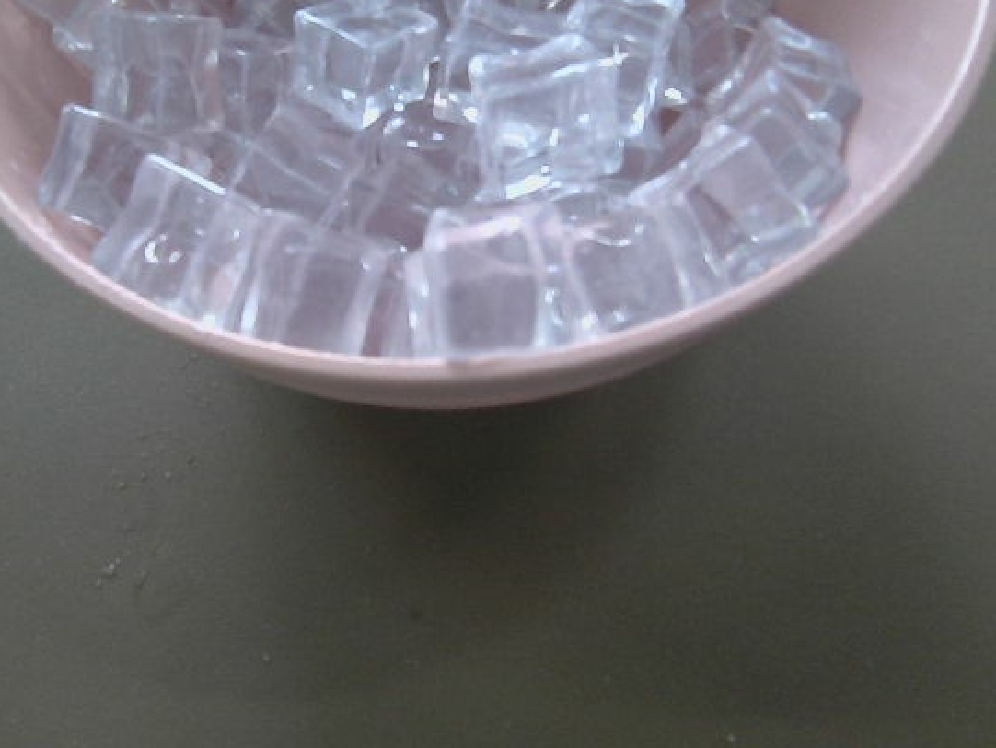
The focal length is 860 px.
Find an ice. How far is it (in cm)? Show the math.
Pixel: (363, 48)
Edges: (296, 26), (425, 88)
Apparent span = √((425 - 296)² + (88 - 26)²) = 143 px
Real span ≈ 3.3 cm
Distance = focal length · real span / apparent span = 860 · 3.3 / 143 = 19.8 cm
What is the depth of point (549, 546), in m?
0.207
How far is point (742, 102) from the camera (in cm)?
19.0
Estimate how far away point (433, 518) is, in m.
0.211
